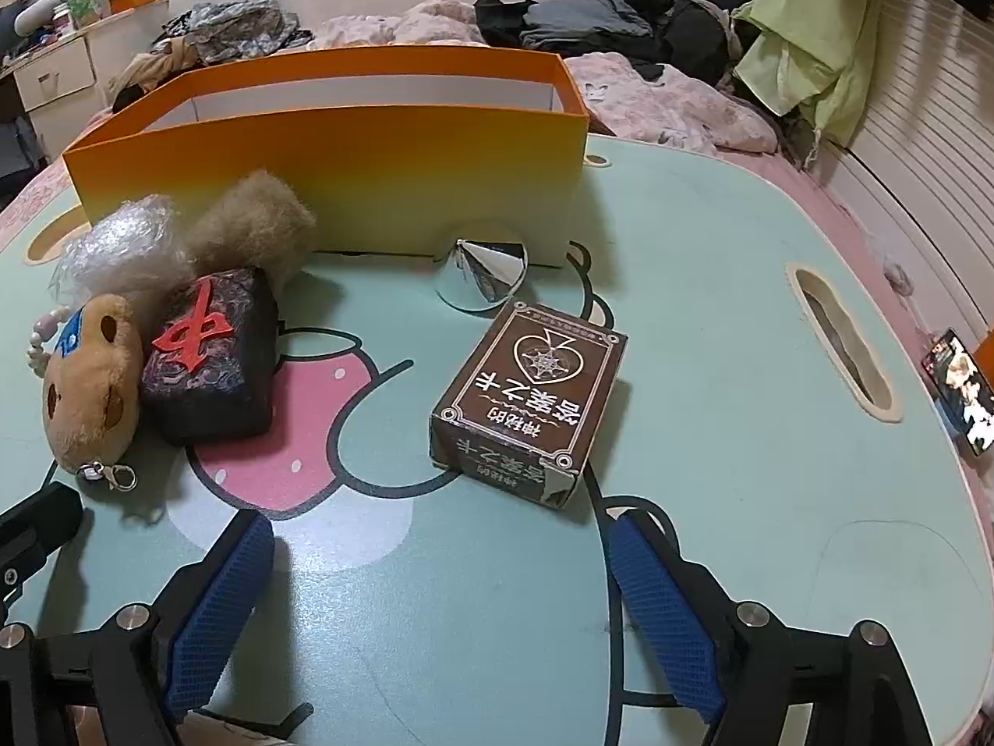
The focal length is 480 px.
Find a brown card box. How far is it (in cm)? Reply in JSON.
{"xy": [517, 419], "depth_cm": 11.8}
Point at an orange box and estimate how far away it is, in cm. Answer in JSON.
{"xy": [404, 144], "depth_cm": 15.3}
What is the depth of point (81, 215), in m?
0.267
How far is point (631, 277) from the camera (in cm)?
18.9
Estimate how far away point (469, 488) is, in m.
0.129
